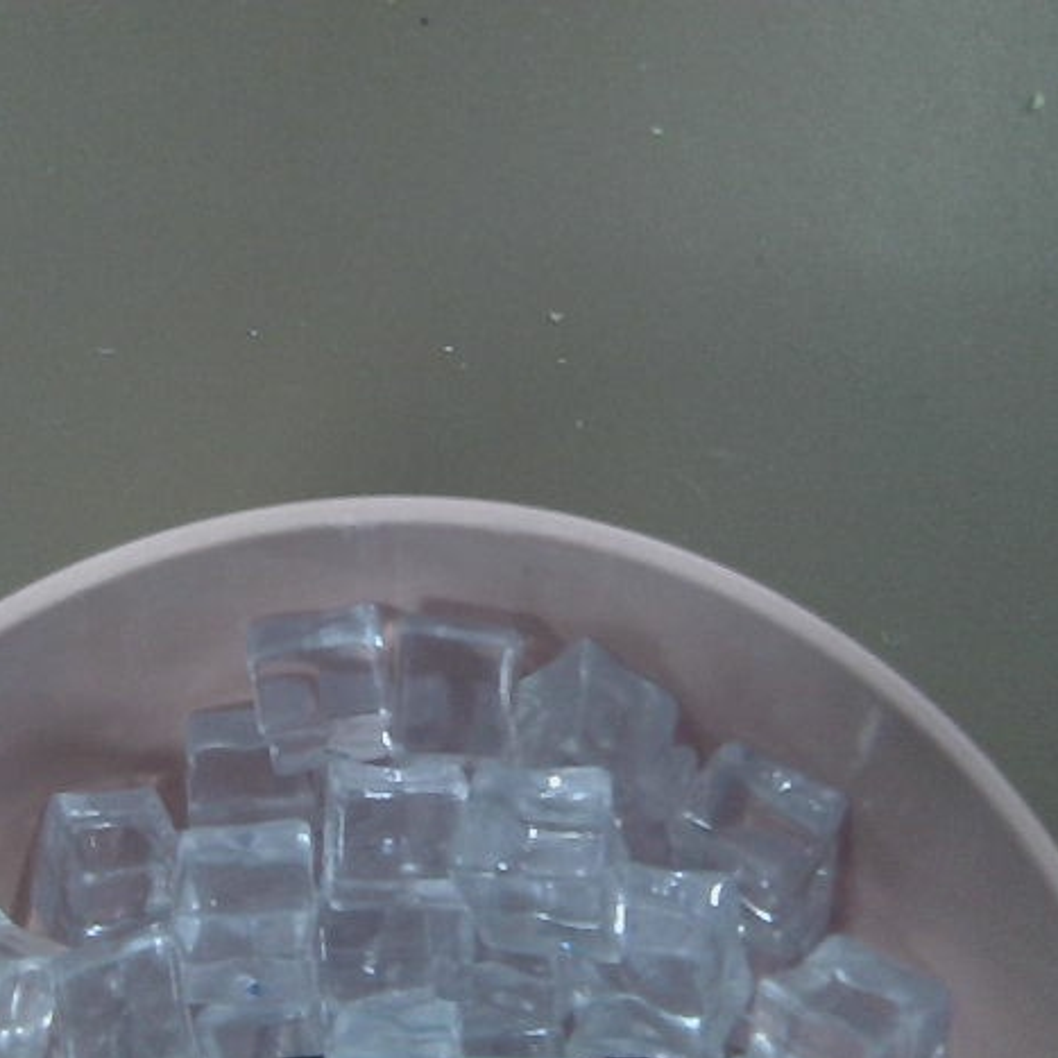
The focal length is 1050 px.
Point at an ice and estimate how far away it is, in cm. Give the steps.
Location: (107, 843)
Endpoints: (104, 794), (104, 936)
Size in the image = 936 - 794 = 142 px
Real size: about 2.4 cm
Distance from the camera = focal length * real size / size in the image = 1050 * 2.4 / 142 = 17.7 cm
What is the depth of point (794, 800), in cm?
17.5
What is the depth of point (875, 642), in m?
0.24
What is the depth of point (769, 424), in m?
0.24
